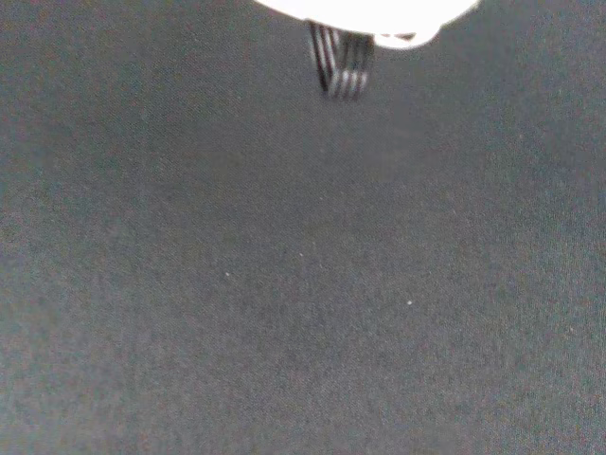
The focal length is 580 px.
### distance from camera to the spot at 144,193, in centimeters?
22.5 cm, roughly.

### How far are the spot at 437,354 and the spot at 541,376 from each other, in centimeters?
Best guess: 3.8 cm.

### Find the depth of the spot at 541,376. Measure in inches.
That's 8.5 in.

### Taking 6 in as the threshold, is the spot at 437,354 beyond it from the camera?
yes

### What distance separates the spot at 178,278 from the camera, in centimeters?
22.6 cm.

